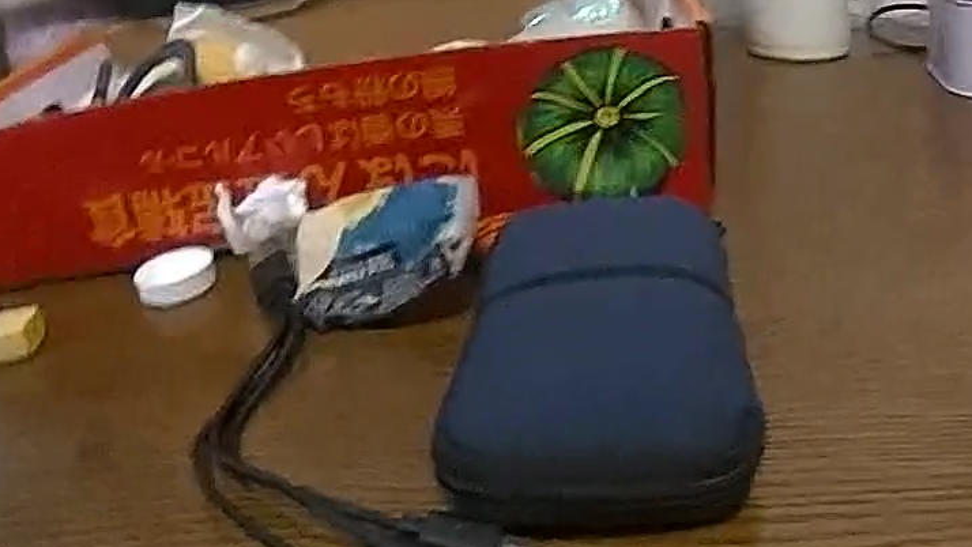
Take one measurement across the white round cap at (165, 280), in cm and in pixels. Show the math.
Actual size ≈ 3.0 cm
Opposite edges: (135, 289), (215, 266)
Size in the image = √((215 - 135)² + (289 - 266)²) = 83 px
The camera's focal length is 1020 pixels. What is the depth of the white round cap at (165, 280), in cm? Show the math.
Distance from the camera = focal length × actual size / size in the image = 1020 × 3.0 / 83 = 36.9 cm
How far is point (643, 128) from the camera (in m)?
0.327
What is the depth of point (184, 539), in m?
0.236
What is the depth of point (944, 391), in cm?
23.4
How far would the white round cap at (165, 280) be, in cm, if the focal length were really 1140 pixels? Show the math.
Distance from the camera = focal length × actual size / size in the image = 1140 × 3.0 / 83 = 41.2 cm
